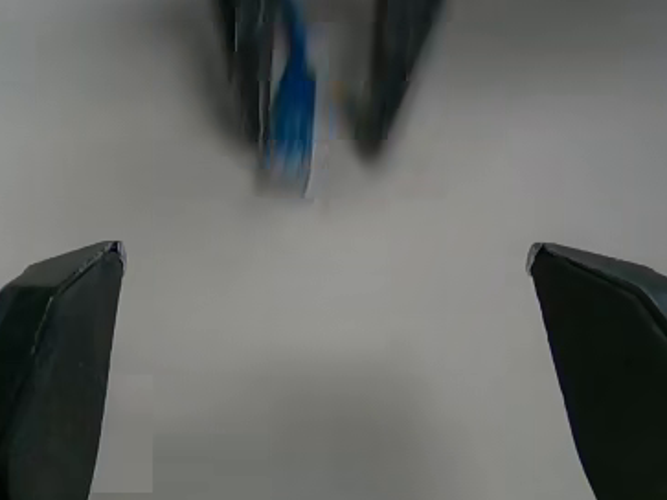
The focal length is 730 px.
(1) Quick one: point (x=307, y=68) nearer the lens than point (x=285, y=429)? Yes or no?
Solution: No.
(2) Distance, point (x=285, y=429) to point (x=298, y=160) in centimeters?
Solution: 7.5 centimeters.
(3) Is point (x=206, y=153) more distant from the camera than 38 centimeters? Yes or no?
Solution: No.
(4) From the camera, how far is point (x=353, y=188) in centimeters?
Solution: 17.7 centimeters.
